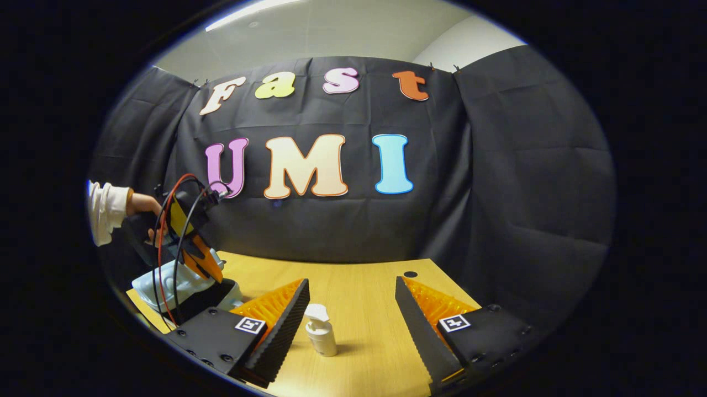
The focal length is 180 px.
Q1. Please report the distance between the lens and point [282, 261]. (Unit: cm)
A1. 73.9 centimetres

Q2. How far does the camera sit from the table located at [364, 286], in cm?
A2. 55.1 centimetres

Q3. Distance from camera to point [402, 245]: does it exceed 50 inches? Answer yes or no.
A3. no

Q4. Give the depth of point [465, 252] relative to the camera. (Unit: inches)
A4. 31.3 inches

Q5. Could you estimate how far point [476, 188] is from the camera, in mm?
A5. 756 millimetres

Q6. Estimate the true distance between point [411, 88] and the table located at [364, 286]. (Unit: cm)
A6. 112.4 centimetres

